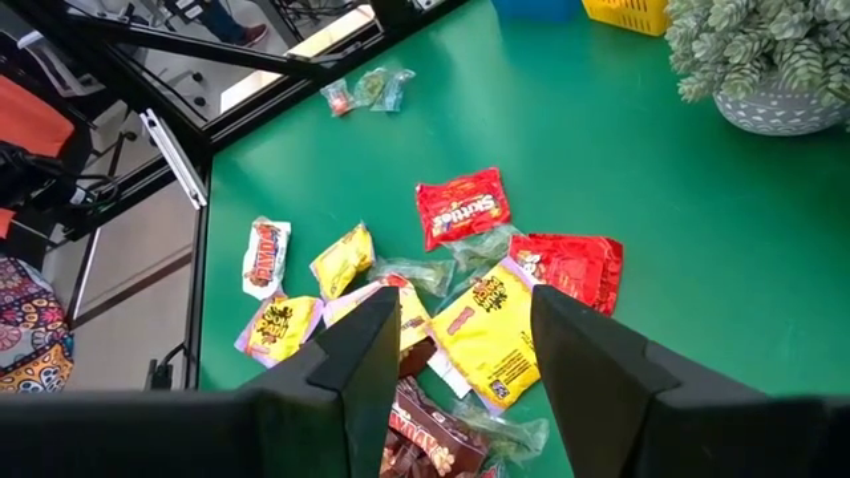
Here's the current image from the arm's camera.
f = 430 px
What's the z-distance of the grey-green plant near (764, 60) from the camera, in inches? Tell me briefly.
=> The grey-green plant near (764, 60) is at a depth of 10.4 inches.
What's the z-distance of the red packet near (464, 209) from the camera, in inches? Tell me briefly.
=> The red packet near (464, 209) is at a depth of 15.5 inches.
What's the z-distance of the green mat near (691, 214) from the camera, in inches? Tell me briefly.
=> The green mat near (691, 214) is at a depth of 12.4 inches.
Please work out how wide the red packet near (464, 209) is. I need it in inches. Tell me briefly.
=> For the red packet near (464, 209), the width is 3.2 inches.
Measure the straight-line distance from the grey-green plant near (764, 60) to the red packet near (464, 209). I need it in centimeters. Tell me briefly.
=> The distance from the grey-green plant near (764, 60) to the red packet near (464, 209) is 23.2 centimeters.
